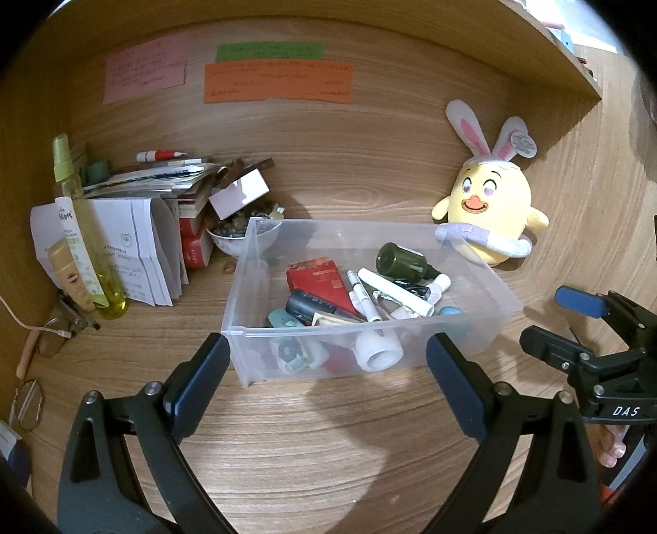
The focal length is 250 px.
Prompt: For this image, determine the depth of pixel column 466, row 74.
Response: 29.3 centimeters

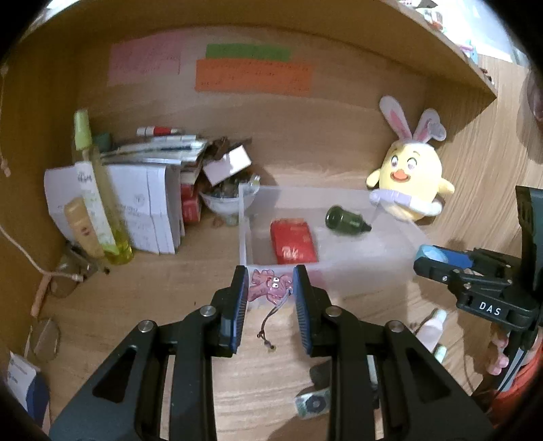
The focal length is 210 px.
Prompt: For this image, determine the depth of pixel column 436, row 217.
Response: 38.9 centimeters

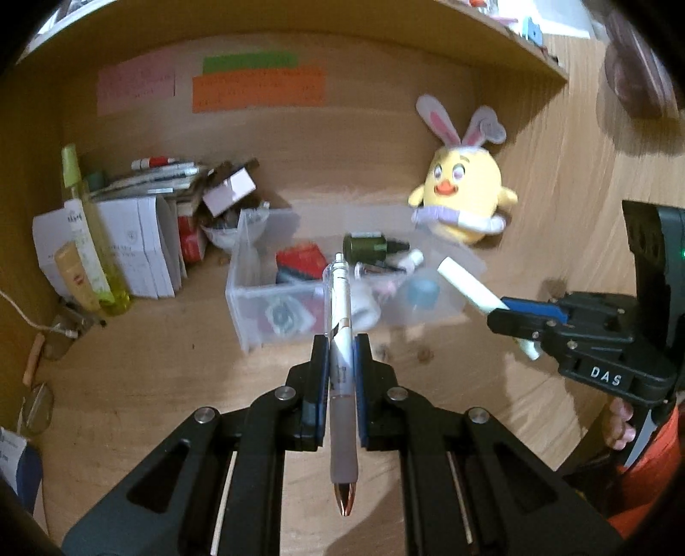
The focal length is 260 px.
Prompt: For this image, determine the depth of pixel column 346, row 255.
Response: 35.4 centimeters

